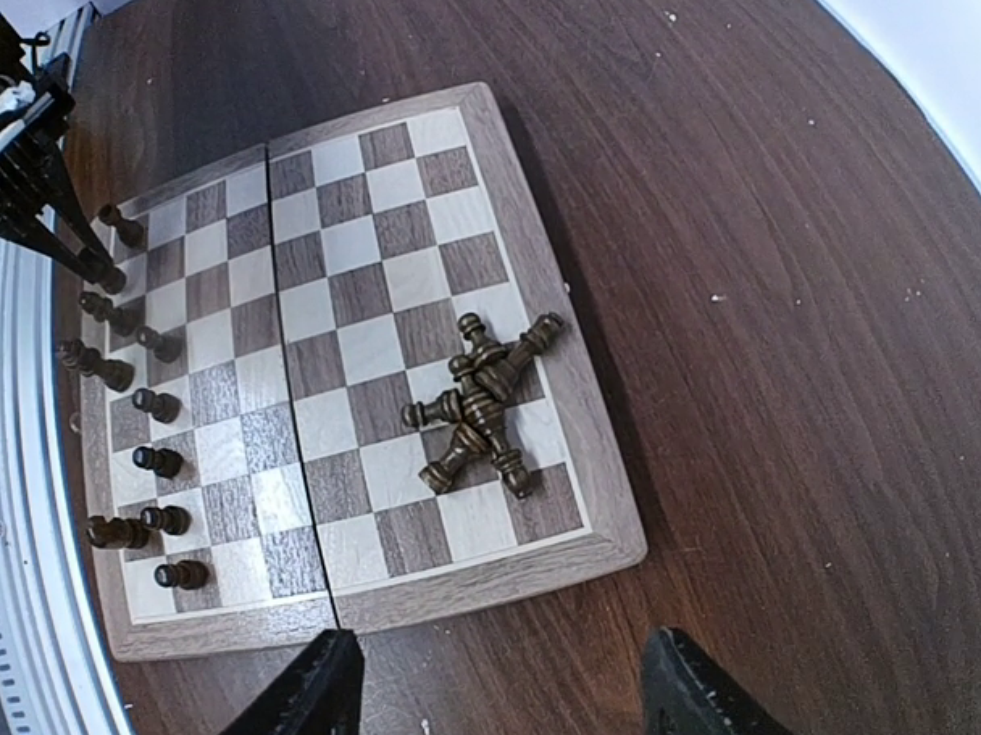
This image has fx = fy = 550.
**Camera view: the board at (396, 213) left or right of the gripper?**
left

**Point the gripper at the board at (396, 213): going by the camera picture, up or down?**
up

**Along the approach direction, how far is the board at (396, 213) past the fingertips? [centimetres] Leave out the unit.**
23.0

